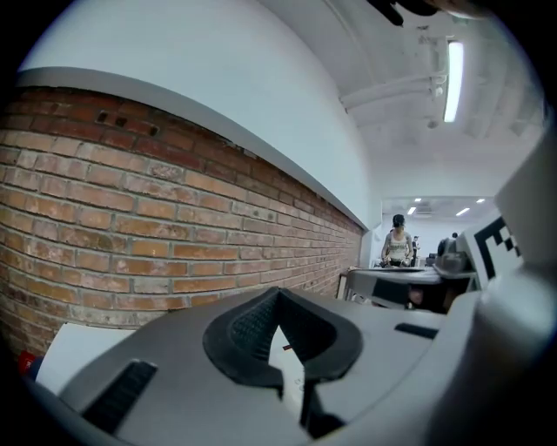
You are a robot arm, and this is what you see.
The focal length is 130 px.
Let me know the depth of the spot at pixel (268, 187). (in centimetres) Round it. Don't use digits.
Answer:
Sixty-one centimetres
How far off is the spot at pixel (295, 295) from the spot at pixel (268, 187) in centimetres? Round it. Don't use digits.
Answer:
Fifty-seven centimetres
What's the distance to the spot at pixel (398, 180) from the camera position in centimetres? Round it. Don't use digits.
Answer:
Two hundred twenty-four centimetres
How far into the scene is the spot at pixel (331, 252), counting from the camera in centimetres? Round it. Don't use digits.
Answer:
One hundred nineteen centimetres
